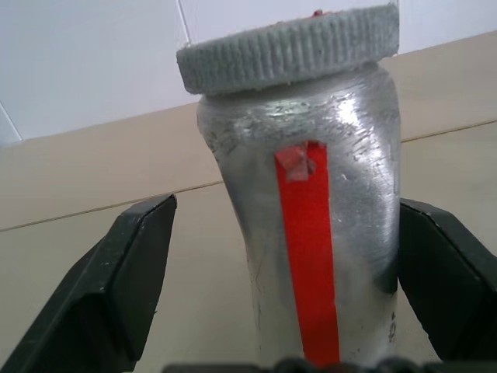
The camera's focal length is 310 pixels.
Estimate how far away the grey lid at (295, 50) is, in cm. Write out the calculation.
Physical size ≈ 4.4 cm
Opposite edges: (181, 74), (398, 29)
Apparent size = √((398 - 181)² + (74 - 29)²) = 222 px
Distance = focal length × physical size / apparent size = 310 × 4.4 / 222 = 6.1 cm
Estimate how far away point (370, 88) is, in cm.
6.2
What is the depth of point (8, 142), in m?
0.68
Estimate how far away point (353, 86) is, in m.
0.06
